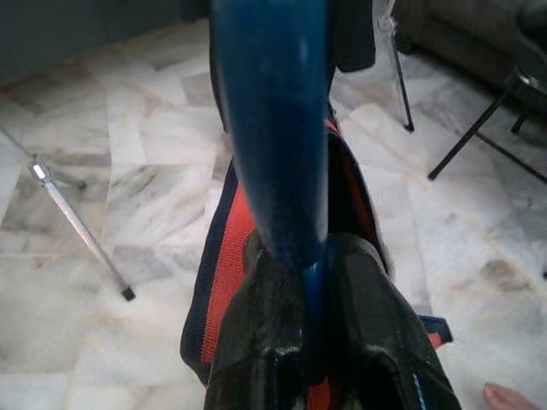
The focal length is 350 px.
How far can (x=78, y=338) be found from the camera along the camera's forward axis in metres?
0.87

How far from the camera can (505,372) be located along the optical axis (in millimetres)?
814

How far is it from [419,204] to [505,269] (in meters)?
0.29

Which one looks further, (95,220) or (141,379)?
(95,220)

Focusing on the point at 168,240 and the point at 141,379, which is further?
the point at 168,240

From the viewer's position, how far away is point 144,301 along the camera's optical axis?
3.002 ft

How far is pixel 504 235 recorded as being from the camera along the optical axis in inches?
39.79

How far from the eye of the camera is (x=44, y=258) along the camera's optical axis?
3.277ft

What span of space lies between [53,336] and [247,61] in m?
1.05

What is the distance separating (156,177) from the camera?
1.17 metres

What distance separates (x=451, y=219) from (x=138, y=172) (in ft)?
3.36

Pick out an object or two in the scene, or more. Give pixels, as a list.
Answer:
- blue hanger (271, 129)

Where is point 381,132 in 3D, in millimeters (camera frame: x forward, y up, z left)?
(1277, 270, -395)

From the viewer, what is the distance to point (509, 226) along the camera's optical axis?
102.7 cm

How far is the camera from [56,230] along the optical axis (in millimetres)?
1056

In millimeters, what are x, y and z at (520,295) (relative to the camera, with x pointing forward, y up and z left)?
(908, -236, -652)

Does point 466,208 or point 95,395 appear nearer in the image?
point 95,395

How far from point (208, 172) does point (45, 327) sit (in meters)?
0.63
